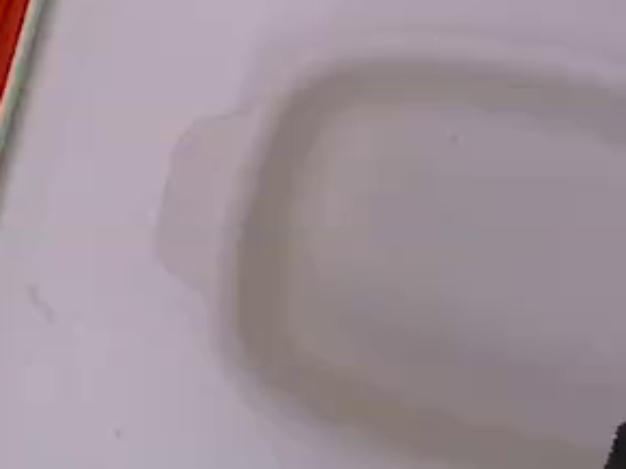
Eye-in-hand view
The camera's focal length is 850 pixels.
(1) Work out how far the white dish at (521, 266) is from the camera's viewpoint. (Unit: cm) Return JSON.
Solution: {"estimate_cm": 32.5}
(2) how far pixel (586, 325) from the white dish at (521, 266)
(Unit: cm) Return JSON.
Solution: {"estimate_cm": 3.0}
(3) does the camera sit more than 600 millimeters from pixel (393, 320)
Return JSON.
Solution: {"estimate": false}
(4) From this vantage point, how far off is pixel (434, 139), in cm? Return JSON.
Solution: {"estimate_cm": 32.8}
